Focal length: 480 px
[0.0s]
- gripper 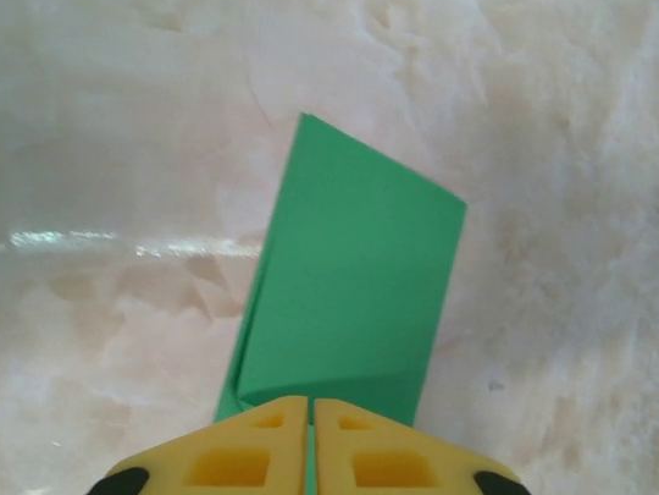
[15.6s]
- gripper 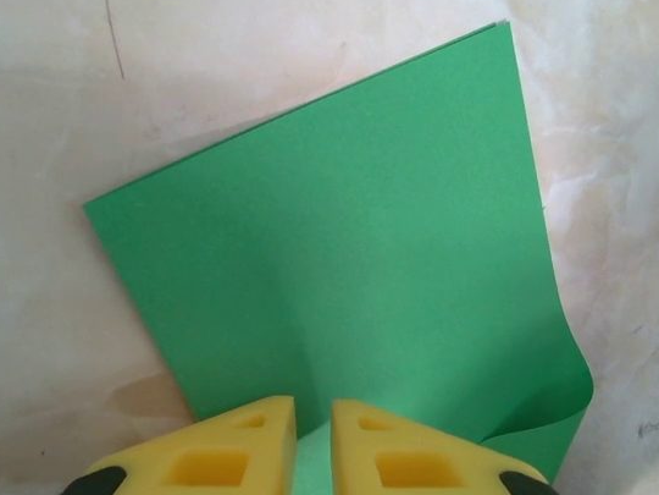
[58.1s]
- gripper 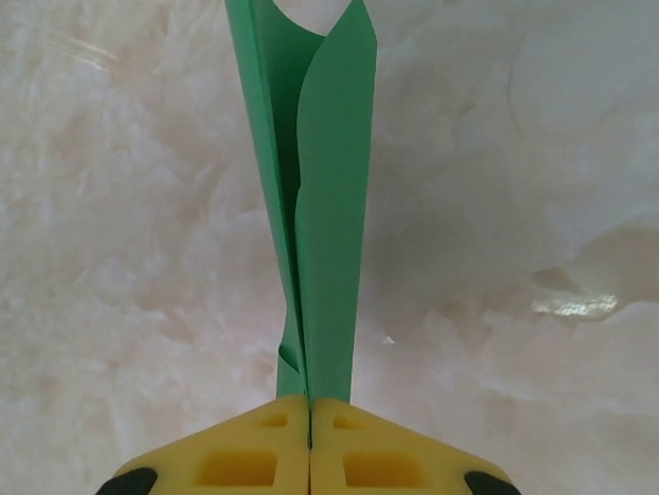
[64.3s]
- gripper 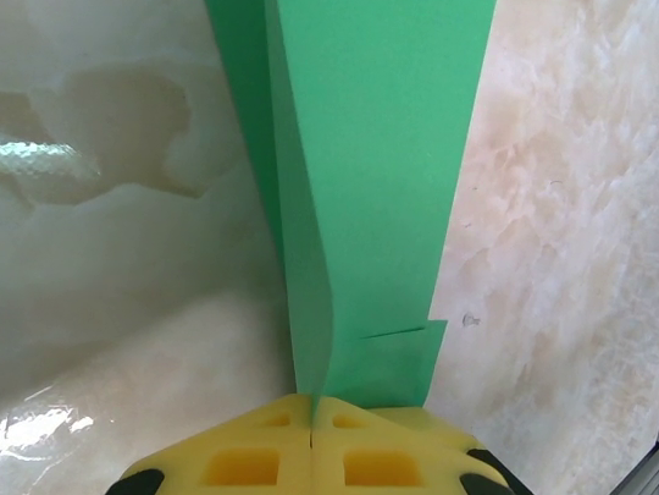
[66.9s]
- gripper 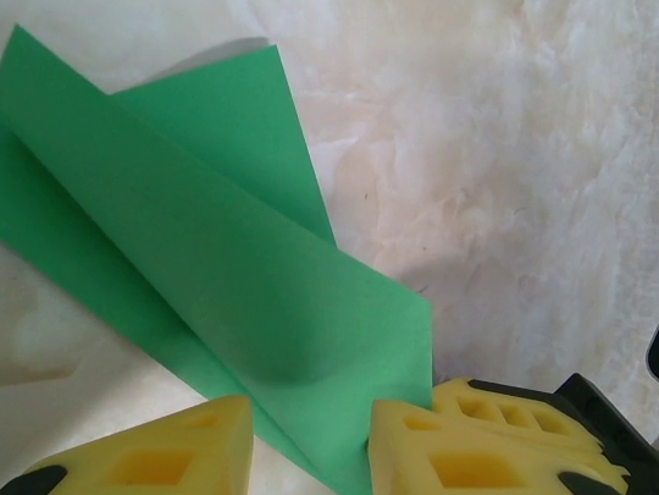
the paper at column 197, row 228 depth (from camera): 0.08 meters.
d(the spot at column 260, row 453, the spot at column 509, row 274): 0.14 meters.
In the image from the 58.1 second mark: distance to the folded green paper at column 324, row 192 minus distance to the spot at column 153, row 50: -0.18 meters.
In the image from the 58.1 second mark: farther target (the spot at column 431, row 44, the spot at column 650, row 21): The spot at column 431, row 44.
